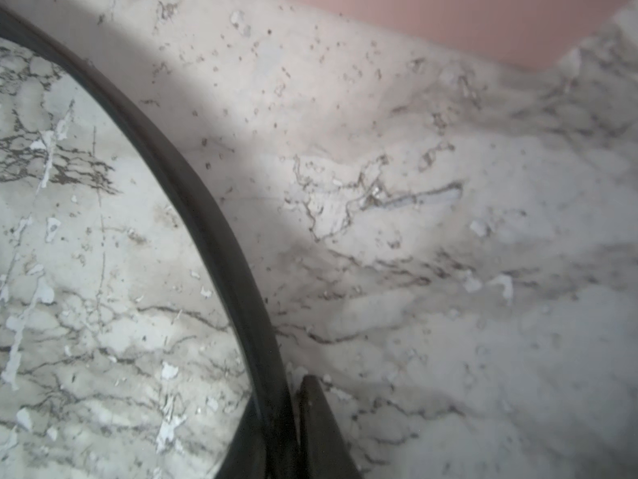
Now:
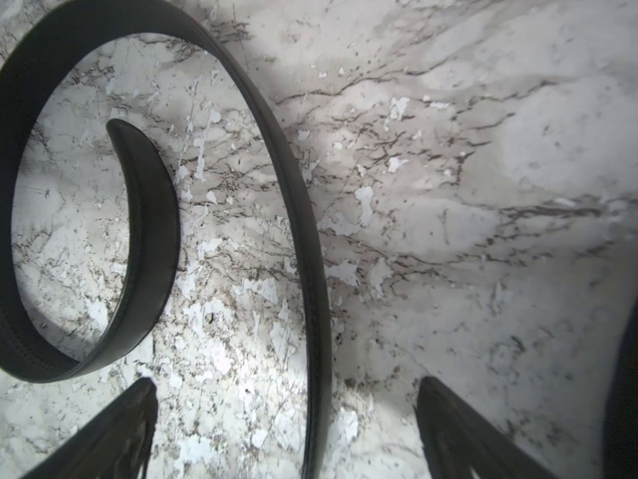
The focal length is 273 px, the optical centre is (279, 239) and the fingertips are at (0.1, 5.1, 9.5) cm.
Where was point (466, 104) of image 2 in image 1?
[370, 403]
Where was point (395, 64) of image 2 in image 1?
[296, 317]
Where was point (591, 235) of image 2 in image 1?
out of view
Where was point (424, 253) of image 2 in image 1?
out of view
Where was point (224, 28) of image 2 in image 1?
[76, 159]
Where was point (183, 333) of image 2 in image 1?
out of view
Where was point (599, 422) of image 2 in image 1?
out of view
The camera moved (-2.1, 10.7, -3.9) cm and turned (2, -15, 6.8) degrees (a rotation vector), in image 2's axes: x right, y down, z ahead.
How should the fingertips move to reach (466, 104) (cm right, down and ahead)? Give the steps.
Same point in image 1: (370, 403)
Lens distortion: small
With the camera's turn undone = (370, 403) rotated by (-2, 15, -6.8) degrees = (487, 424)
Parallax in y = 424 - 104 = 320 px
Pixels from centre = 424 - 239 = 185 px
Depth = (focal length × move down - pixels from centre × move ahead) / parallax = (273 × 10.7 - 185 × (-3.9)) / 320 = (2921.1 - (-721.5)) / 320 = 3642.6 / 320 = 11.4 cm
Right of the camera ≈ 7.8 cm
Down from the camera ≈ -5.3 cm
Offset = (right, down, depth) - fingertips = (7.8, -5.3, 11.4) - (0.1, 5.1, 9.5) = (7.7, -10.4, 1.9) cm
Is that point where the fingertips would close? no
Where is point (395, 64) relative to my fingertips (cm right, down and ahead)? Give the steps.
Same point in image 1: (296, 317)
Lens distortion: small
With the camera's turn undone = (296, 317) rotated by (-2, 15, -6.8) degrees = (382, 325)
Parallax in y = 325 - 64 = 261 px
Pixels from centre = 325 - 239 = 86 px
Depth = (focal length × move down - pixels from centre × move ahead) / parallax = (273 × 10.7 - 86 × (-3.9)) / 261 = (2921.1 - (-335.4)) / 261 = 3256.5 / 261 = 12.5 cm
Right of the camera ≈ 5.3 cm
Down from the camera ≈ -7.5 cm
Offset = (right, down, depth) - fingertips = (5.3, -7.5, 12.5) - (0.1, 5.1, 9.5) = (5.2, -12.6, 3.0) cm
Is that point where the fingertips would close? no
